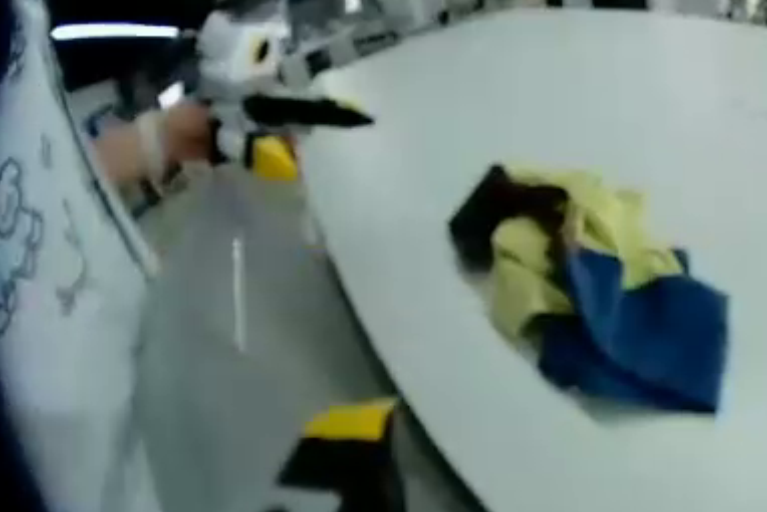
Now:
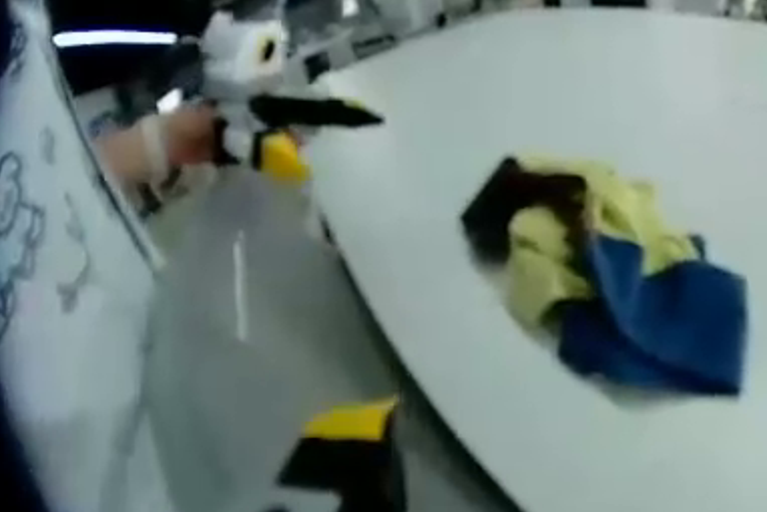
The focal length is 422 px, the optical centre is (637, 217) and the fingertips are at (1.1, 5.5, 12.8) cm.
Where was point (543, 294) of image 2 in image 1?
[523, 306]
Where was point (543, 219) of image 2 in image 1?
[526, 230]
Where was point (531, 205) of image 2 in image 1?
[515, 216]
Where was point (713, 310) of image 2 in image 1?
[695, 326]
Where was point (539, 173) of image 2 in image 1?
[524, 184]
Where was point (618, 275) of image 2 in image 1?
[598, 289]
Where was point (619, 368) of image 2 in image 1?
[597, 383]
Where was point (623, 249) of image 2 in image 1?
[604, 263]
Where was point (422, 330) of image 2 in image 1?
[409, 337]
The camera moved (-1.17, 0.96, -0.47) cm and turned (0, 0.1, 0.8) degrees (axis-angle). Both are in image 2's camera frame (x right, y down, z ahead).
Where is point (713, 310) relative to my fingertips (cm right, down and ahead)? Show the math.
In image 1: (695, 326)
Lens distortion: small
Without the rotation = (695, 326) rotated by (0, -0.1, -0.8) degrees = (696, 325)
Shift in x = 696 − 713 = -17 px
Pixels from centre = 696 − 637 = 59 px
Depth = (focal length × move right − pixels from centre × move ahead) ÷ shift = (422 × (-1.17) − 59 × (-0.47)) ÷ (-17) = (-493.74 − (-27.73)) ÷ (-17) = -466.01 ÷ (-17) = 27.4 cm
Right of the camera ≈ 5.1 cm
Down from the camera ≈ 6.2 cm
Offset = (right, down, depth) − fingertips = (5.1, 6.2, 27.4) − (1.1, 5.5, 12.8) = (4.0, 0.7, 14.6) cm
If I closed now, would that point be between the fingertips? no
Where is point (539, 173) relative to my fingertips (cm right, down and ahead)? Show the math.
In image 1: (524, 184)
Lens distortion: small
Without the rotation = (524, 184) rotated by (0, -0.1, -0.8) degrees = (523, 186)
Shift in x = 523 − 539 = -16 px
Pixels from centre = 523 − 637 = -114 px
Depth = (focal length × move right − pixels from centre × move ahead) ÷ shift = (422 × (-1.17) − (-114) × (-0.47)) ÷ (-16) = (-493.74 − 53.58) ÷ (-16) = -547.32 ÷ (-16) = 34.2 cm
Right of the camera ≈ -8.1 cm
Down from the camera ≈ -3.7 cm
Offset = (right, down, depth) − fingertips = (-8.1, -3.7, 34.2) − (1.1, 5.5, 12.8) = (-9.2, -9.2, 21.4) cm
If I closed now, would that point be between the fingertips? no
